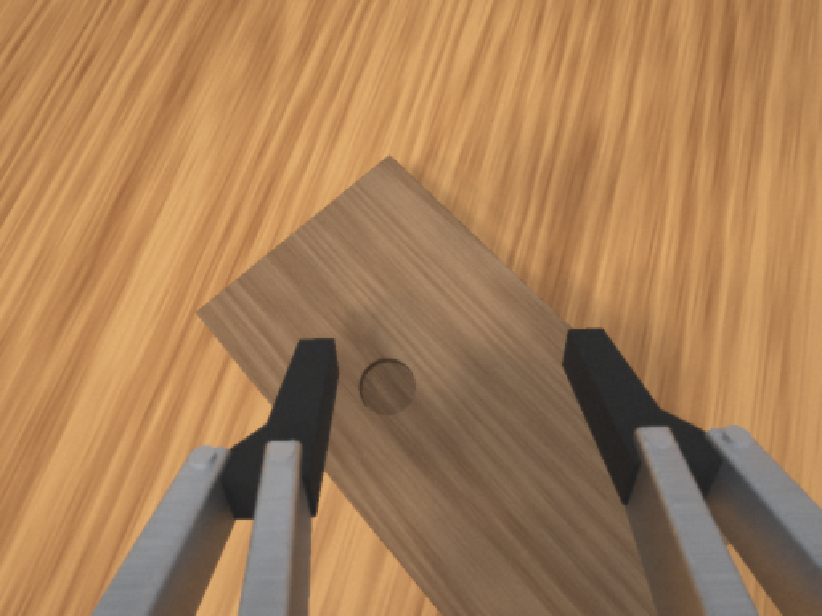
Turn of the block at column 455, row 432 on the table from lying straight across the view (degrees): 48
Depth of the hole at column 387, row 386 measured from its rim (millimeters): 7
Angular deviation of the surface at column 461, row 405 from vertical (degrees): 90
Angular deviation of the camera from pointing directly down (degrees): 16
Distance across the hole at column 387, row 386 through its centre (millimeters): 18
